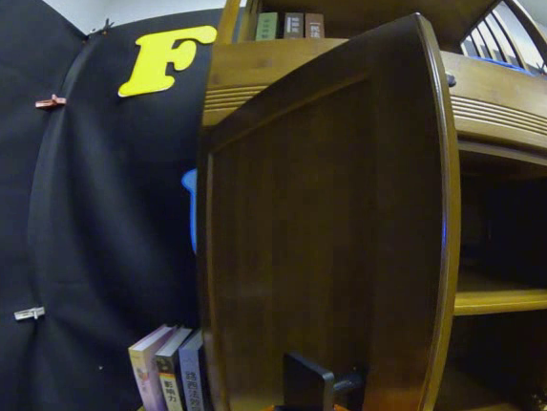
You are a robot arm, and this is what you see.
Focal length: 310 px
pixel <497, 363> range from camera (cm): 46.1
closer: the brown wooden double-door shoe cabinet near <521, 119> or pixel <114, 90>: brown wooden double-door shoe cabinet near <521, 119>
pixel <491, 61> camera range (cm): 34.9
pixel <99, 304> z distance from camera (cm): 77.0
more remote of pixel <473, 127> and pixel <488, 336>: pixel <488, 336>
pixel <473, 127> ↔ the brown wooden double-door shoe cabinet near <521, 119> distance (cm): 9.3
pixel <518, 92> z distance from camera (cm): 30.3
